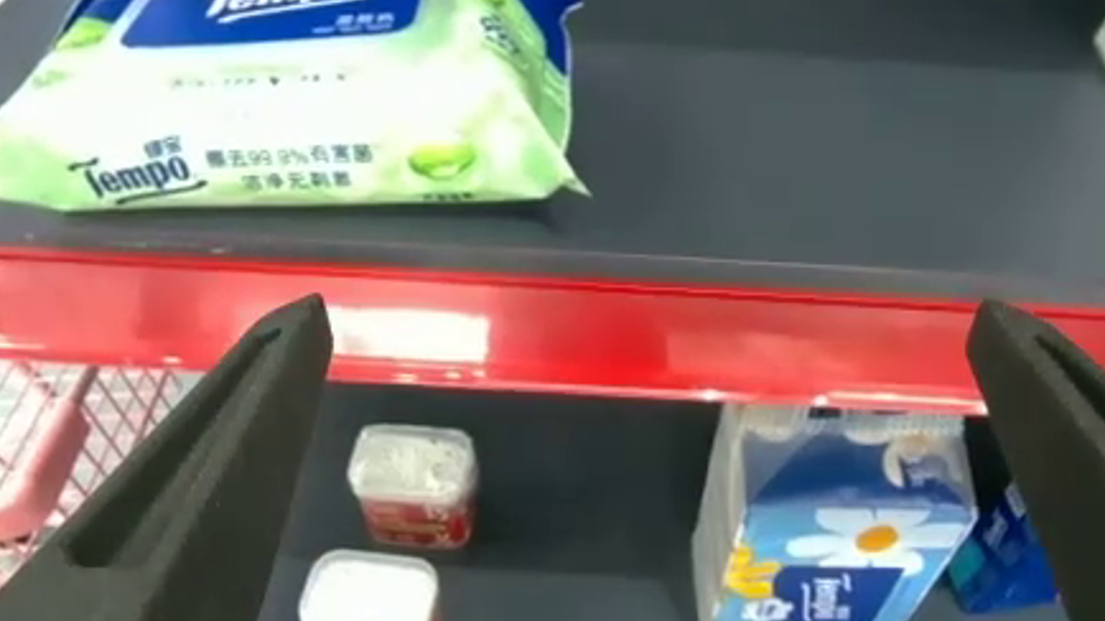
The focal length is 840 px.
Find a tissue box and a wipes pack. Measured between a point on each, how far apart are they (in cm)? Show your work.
Tissue box: at (836, 510), depth ≈ 47.8 cm
Wipes pack: at (316, 82), depth ≈ 25.6 cm
Gap in the image plane ≈ 28.6 cm
Depth gap = 47.8 - 25.6 = 22.2 cm
Straight-line distance = sqrt(gap in the image plane^2 + depth gap^2) = sqrt(28.6^2 + 22.2^2) = 36.2 cm
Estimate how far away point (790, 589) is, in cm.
54.3
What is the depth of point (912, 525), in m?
0.486
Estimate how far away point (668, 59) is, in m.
0.371
